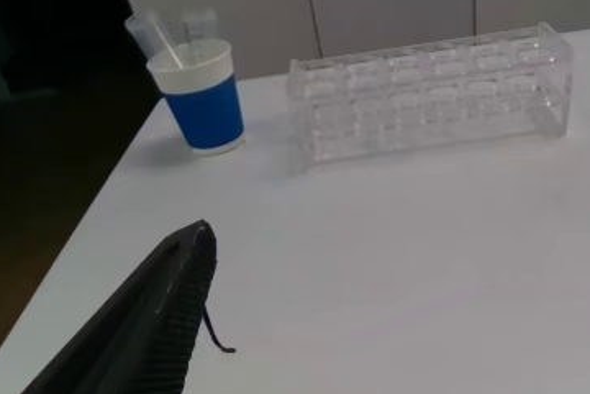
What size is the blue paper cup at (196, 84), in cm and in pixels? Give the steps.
Real span ≈ 10.0 cm
Edge pixels: (186, 47), (215, 153)
Apparent span = √((215 - 186)² + (153 - 47)²) = 110 px
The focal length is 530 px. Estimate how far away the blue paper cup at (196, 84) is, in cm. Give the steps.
Depth = focal length · real span / apparent span = 530 · 10.0 / 110 = 48.2 cm
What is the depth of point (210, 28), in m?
0.493
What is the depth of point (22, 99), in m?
3.071
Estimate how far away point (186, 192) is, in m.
0.480
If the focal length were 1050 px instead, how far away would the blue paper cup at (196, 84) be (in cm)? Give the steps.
Depth = focal length · real span / apparent span = 1050 · 10.0 / 110 = 95.5 cm
